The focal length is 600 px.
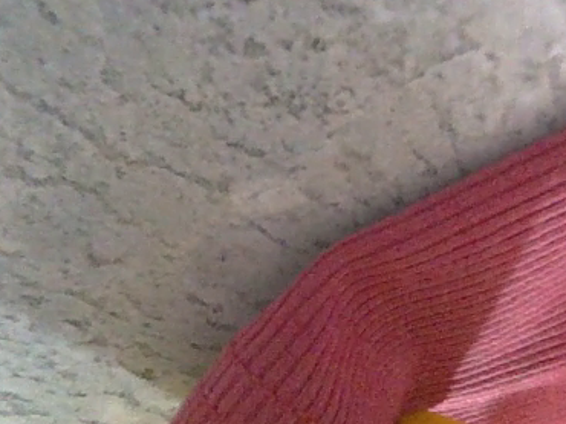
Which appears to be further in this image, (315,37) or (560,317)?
(560,317)

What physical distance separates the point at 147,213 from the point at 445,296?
34 millimetres

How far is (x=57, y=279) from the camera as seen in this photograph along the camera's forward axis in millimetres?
68

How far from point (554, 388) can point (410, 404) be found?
0.021 m

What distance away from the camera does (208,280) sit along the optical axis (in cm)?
7.0

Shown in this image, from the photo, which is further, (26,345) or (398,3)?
(26,345)

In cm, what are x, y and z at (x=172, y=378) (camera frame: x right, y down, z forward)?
(-1.5, 2.2, 8.2)

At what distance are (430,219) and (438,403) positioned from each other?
0.032m

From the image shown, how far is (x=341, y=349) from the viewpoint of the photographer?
0.068 m

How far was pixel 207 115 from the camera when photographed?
0.185 feet

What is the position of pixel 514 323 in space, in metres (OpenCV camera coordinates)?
(0.029, 0.014, 0.072)

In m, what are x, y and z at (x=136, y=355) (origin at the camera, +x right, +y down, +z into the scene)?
(-0.019, 0.018, 0.078)

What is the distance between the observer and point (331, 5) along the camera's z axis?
50mm

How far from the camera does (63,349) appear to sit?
76mm

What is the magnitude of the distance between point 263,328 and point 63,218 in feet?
0.078

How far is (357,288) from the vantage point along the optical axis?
67 millimetres

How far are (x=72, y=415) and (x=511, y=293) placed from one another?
0.062m

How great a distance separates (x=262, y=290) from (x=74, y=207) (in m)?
0.023

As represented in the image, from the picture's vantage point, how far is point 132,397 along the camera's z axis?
0.084 meters

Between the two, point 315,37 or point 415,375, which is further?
point 415,375

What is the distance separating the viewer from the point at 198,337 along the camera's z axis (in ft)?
0.251
